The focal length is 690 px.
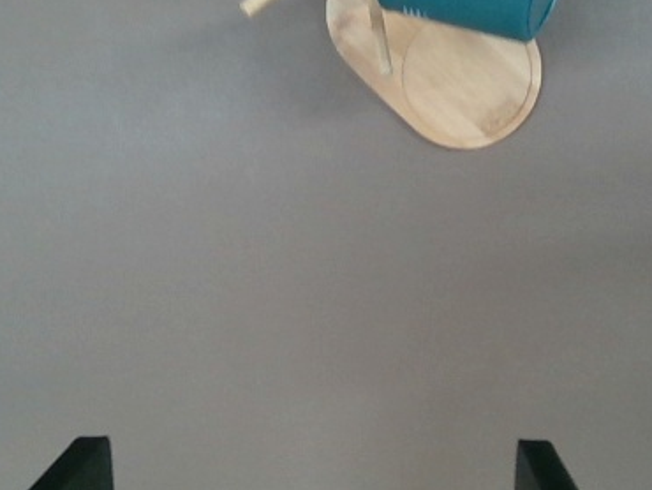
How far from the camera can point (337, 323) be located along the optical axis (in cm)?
68.6

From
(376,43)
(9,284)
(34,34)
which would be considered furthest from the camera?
(9,284)

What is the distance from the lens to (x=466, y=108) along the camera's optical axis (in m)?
0.627

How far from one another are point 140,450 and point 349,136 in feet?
1.291

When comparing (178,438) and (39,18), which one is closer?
(39,18)

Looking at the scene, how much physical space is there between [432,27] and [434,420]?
1.265 ft

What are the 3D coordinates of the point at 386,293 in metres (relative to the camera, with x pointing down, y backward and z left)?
(0.048, -0.676, -0.061)

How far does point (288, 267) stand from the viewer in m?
0.680

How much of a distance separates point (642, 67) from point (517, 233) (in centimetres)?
19.2

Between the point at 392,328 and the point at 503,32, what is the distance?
1.152 ft

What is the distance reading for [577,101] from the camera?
2.053 feet

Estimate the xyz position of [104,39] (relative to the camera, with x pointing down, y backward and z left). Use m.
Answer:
(-0.197, -0.657, 0.212)

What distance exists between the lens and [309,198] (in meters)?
0.666

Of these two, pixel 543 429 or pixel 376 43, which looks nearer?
pixel 376 43

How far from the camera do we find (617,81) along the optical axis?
61.9 cm

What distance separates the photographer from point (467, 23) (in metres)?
0.404

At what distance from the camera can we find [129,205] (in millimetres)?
684

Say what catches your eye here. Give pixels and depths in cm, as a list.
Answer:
- rack [439,83]: 62.5 cm
